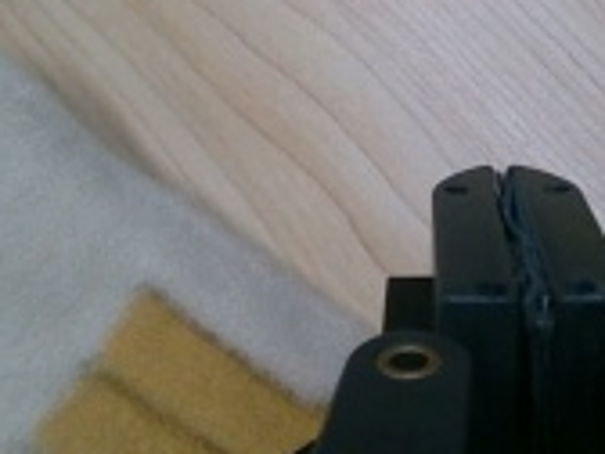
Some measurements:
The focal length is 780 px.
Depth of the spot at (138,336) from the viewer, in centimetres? ~17.4 centimetres
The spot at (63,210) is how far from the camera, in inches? ~7.3 inches
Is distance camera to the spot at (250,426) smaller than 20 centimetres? Yes
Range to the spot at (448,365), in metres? ~0.070 metres
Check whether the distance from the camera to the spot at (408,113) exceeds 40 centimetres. No
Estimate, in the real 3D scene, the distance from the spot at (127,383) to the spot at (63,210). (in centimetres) ~4.2 centimetres
